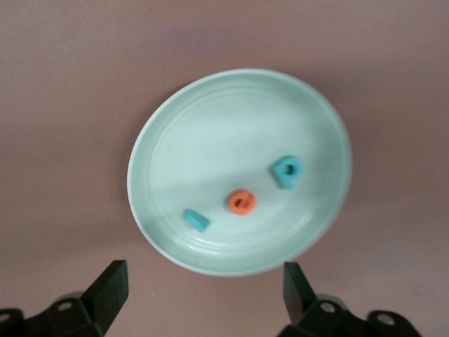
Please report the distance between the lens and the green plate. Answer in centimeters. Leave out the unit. 23.5
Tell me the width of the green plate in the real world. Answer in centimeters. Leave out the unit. 19.7
